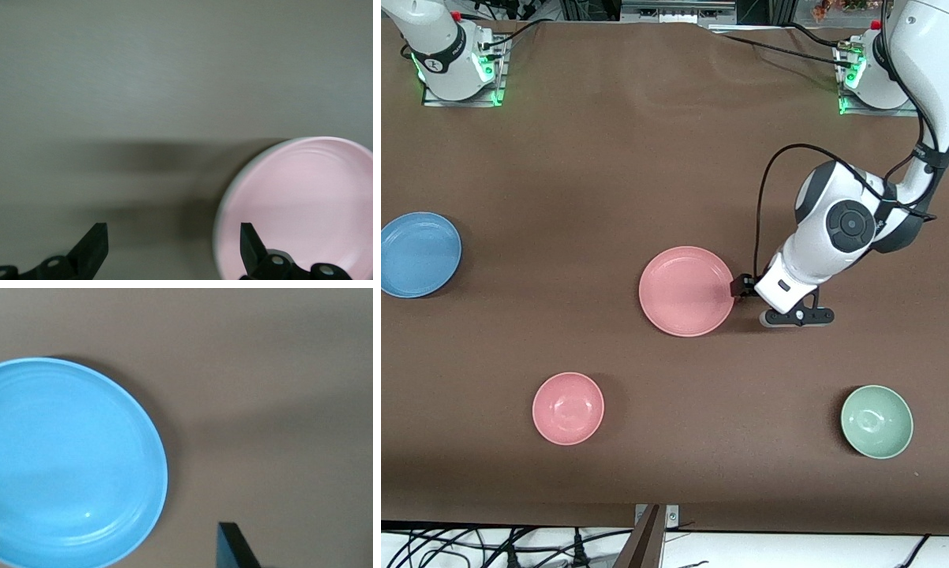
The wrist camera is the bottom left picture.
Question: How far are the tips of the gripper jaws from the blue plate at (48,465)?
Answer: 18.1 cm, roughly.

